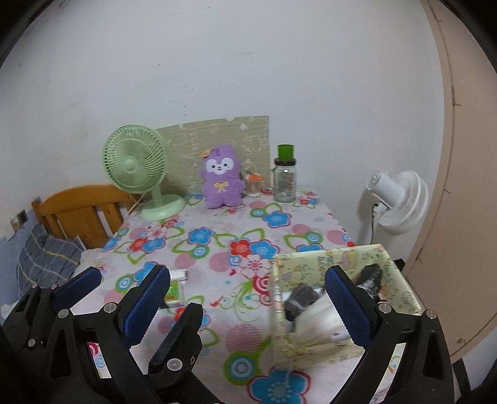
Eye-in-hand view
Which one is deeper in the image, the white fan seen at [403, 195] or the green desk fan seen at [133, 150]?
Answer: The white fan
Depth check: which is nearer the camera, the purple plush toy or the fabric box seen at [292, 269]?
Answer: The fabric box
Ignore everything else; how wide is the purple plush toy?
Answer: Around 126mm
